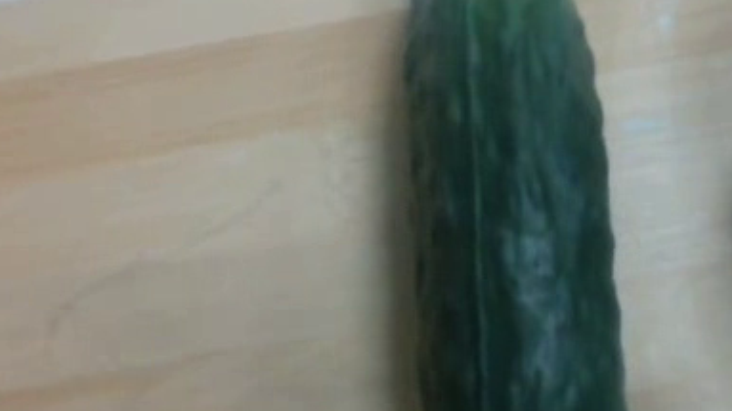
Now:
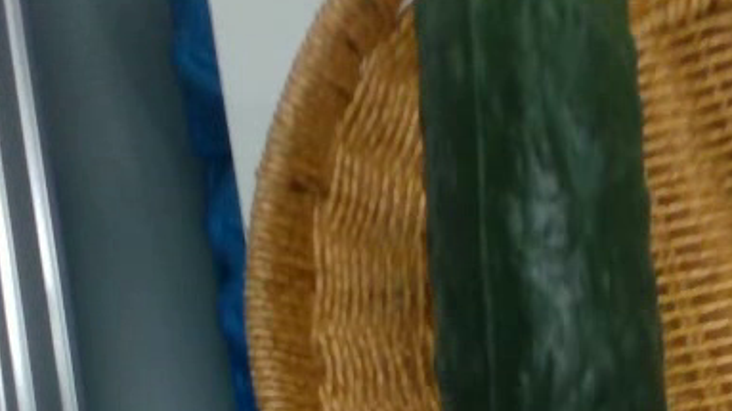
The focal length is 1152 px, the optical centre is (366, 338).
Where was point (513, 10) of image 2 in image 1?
moved
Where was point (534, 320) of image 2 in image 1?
moved
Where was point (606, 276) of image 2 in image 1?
moved
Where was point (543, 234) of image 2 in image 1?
moved
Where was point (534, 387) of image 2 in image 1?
moved
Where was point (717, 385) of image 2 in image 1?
out of view
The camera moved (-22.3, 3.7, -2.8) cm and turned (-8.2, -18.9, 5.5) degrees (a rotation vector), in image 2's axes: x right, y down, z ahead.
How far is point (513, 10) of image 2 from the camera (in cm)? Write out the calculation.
Match in image 1: it moved, so can't triangulate
Estimated depth ~ 15.0 cm
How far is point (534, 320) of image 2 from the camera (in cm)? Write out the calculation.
Match in image 1: it moved, so can't triangulate
Estimated depth ~ 15.0 cm
